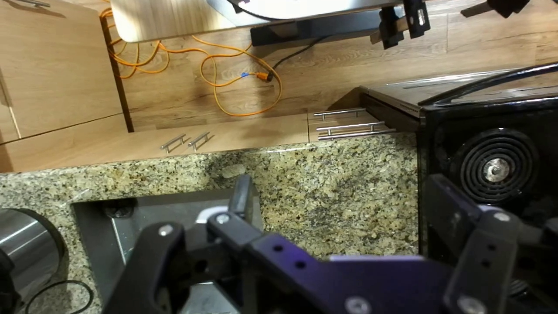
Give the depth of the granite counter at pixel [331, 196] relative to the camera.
About 833 millimetres
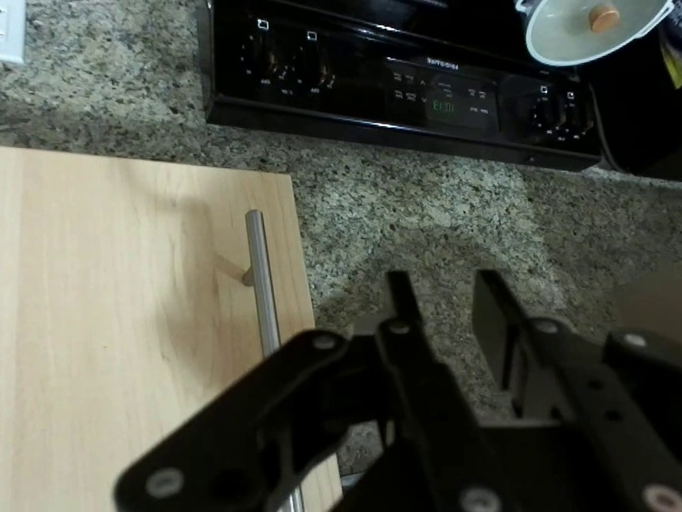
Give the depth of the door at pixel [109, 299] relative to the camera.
About 313 millimetres
